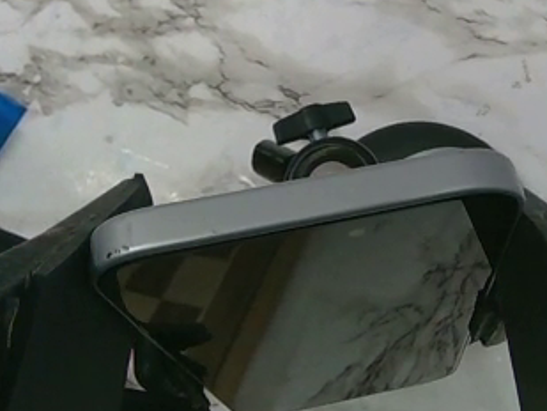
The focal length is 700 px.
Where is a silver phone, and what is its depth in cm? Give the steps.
Pixel: (324, 287)
Edge pixels: (140, 325), (485, 256)
Span in pixels = sqrt((485 - 140)**2 + (325 - 256)**2) = 352 px
Real span ~ 6.5 cm
Depth = focal length * real span / span in pixels = 700 * 6.5 / 352 = 12.9 cm
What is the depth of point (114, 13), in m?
0.42
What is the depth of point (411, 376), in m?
0.17
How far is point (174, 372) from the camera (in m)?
0.15
